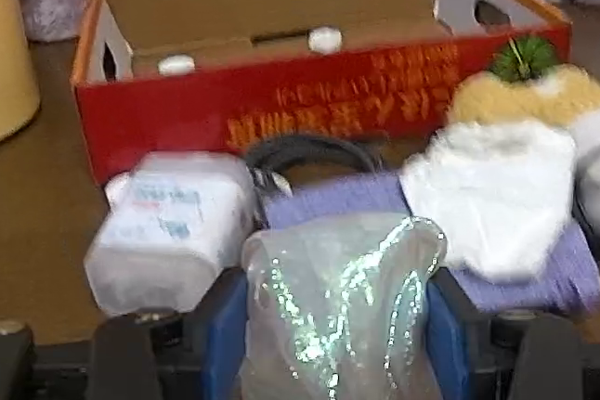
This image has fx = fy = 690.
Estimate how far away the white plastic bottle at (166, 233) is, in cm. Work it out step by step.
True span ≈ 7.7 cm
Opposite edges: (94, 238), (254, 228)
Apparent span = √((254 − 94)² + (238 − 228)²) = 160 px
Depth = focal length × true span / apparent span = 690 × 7.7 / 160 = 33.2 cm
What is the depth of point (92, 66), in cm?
43.7
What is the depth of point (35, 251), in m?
0.358
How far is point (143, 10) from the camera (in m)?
0.594
